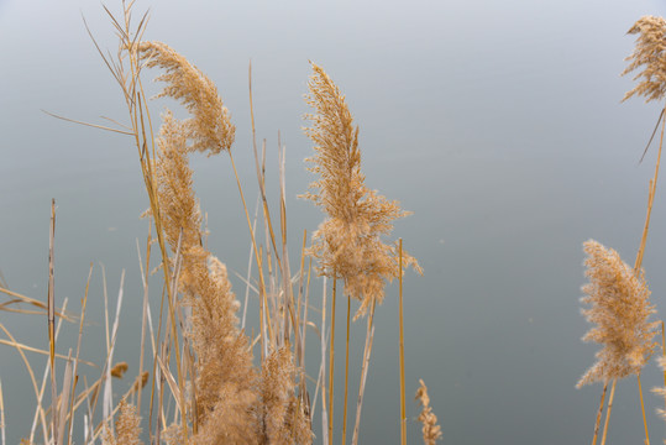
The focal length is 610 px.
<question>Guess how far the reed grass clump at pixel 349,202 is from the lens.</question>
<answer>Approximately 80.6 centimetres</answer>
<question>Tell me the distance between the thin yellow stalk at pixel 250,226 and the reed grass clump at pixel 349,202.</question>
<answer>Approximately 19.7 centimetres</answer>
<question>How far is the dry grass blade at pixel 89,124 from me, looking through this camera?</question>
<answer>Approximately 78.7 centimetres</answer>
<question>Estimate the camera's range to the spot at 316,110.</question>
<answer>Approximately 77.2 centimetres</answer>
